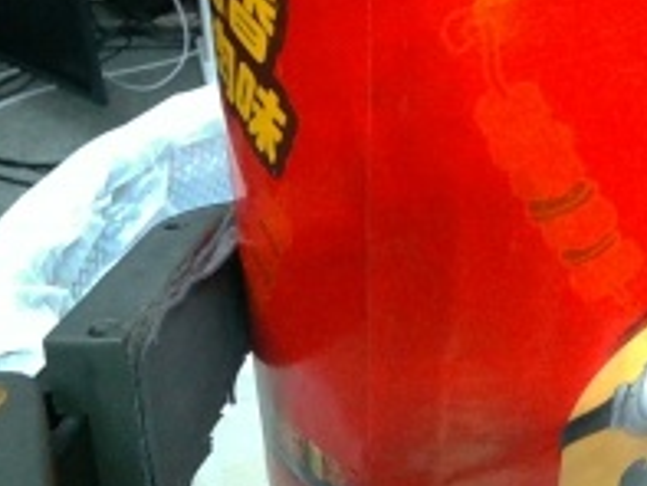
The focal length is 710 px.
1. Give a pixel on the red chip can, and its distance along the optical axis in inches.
(497, 198), 2.3 inches
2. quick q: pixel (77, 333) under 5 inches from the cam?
Yes
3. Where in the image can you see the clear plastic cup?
Clear plastic cup not found
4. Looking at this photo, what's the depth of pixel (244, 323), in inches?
3.7
